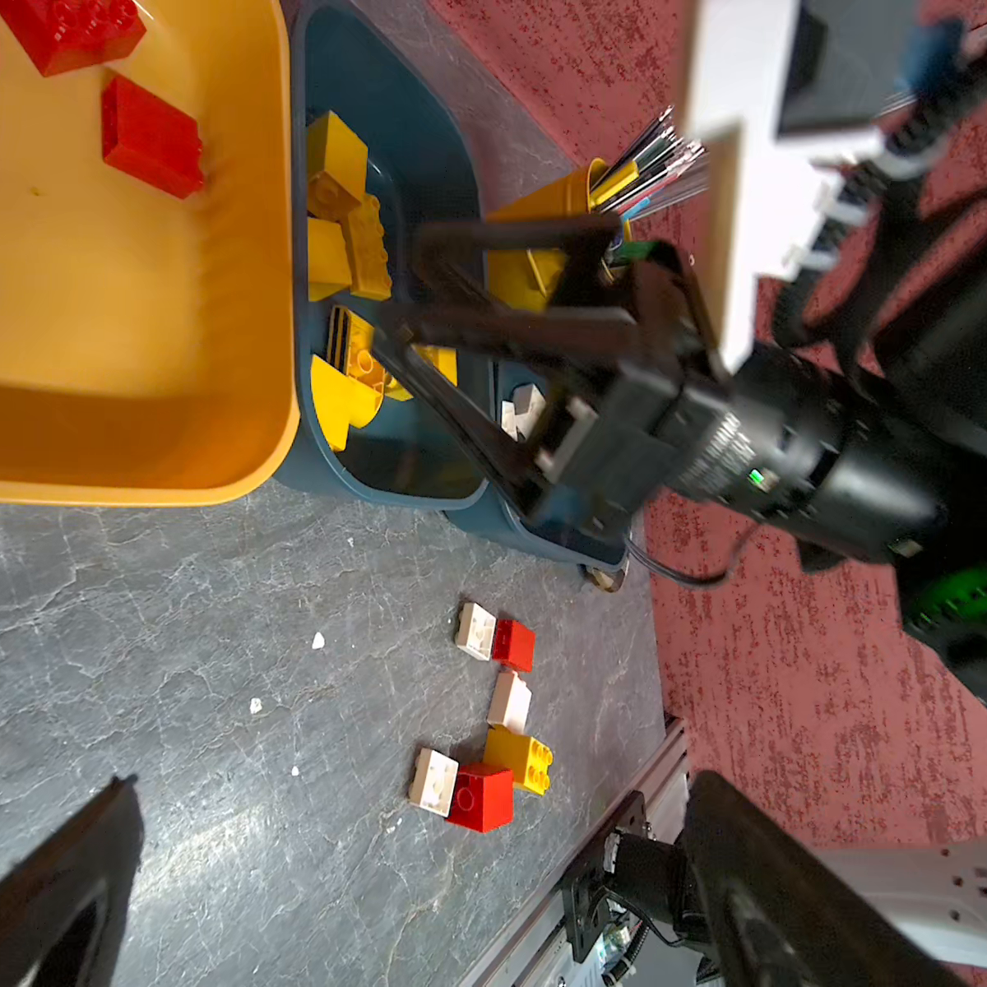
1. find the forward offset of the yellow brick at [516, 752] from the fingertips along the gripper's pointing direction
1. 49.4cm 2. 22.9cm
2.
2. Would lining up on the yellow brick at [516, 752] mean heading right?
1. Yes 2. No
1.
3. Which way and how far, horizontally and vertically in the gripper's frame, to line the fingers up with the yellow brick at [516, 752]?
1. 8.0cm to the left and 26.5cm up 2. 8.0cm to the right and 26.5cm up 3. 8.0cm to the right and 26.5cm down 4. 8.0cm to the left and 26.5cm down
3.
